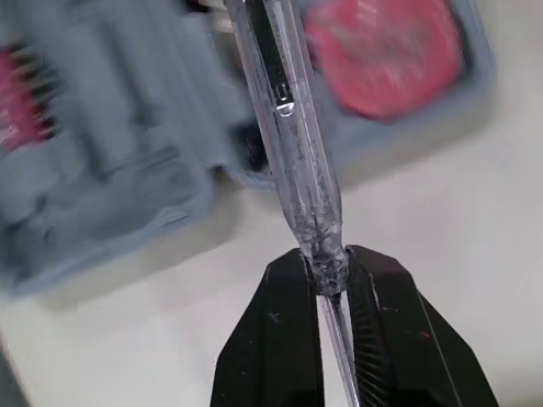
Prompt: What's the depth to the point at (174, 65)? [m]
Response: I'd say 0.192 metres.

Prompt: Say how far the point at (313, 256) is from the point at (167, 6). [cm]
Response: Approximately 15.0 centimetres.

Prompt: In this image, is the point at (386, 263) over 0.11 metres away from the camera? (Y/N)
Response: N

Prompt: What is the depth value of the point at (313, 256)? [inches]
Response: Maybe 3.6 inches.

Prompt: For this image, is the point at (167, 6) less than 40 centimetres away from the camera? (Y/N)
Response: Y

